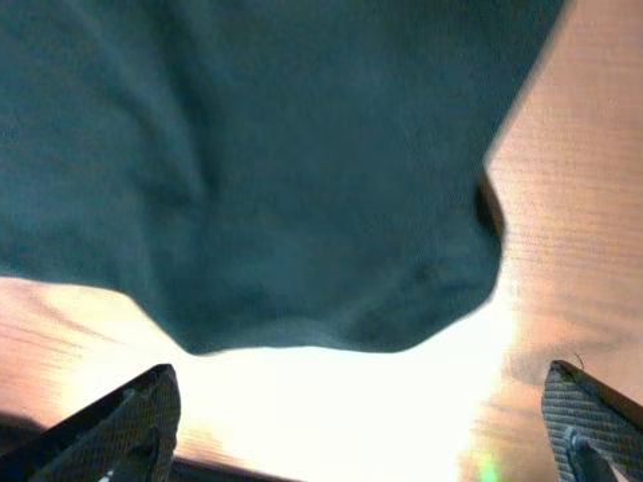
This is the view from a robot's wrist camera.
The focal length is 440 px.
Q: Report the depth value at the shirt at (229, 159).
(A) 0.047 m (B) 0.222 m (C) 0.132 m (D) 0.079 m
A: (B) 0.222 m
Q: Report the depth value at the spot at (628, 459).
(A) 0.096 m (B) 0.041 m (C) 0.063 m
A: (C) 0.063 m
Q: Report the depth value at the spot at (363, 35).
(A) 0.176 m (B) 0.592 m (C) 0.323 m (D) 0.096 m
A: (A) 0.176 m
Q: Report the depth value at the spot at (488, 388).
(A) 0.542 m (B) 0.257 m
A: (B) 0.257 m
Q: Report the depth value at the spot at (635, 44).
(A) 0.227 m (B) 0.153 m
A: (B) 0.153 m
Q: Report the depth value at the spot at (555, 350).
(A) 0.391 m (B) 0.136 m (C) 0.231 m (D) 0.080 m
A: (C) 0.231 m
